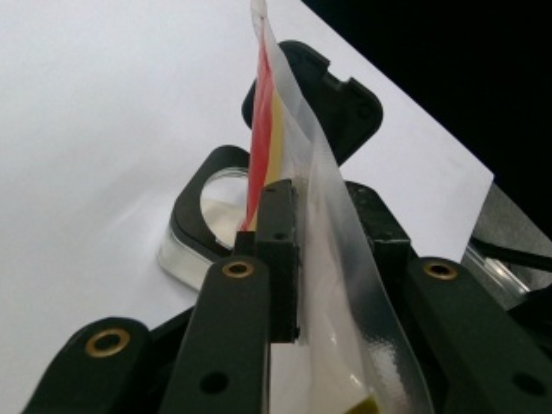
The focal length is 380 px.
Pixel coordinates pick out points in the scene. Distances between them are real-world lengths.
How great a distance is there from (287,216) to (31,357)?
220mm

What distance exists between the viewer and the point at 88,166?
28.8 cm

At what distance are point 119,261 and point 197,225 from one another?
3.57 inches

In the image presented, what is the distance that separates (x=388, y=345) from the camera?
0.066 metres

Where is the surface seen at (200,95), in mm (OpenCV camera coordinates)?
(-72, -106, 358)

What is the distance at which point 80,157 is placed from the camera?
288 millimetres

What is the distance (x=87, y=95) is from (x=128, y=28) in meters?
0.092

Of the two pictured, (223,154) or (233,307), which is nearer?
(233,307)

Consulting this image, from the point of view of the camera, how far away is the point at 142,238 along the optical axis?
28.1 cm

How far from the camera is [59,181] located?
10.82 inches

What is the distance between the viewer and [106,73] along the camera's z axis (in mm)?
328

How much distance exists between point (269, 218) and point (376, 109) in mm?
130

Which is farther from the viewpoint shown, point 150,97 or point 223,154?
point 150,97

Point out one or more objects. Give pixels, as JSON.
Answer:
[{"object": "bag", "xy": [326, 225]}]

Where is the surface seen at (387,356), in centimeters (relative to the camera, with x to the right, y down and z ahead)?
(1.9, 2.6, 6.5)

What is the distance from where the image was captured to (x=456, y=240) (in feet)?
1.347

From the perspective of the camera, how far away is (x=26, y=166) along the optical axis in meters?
0.270
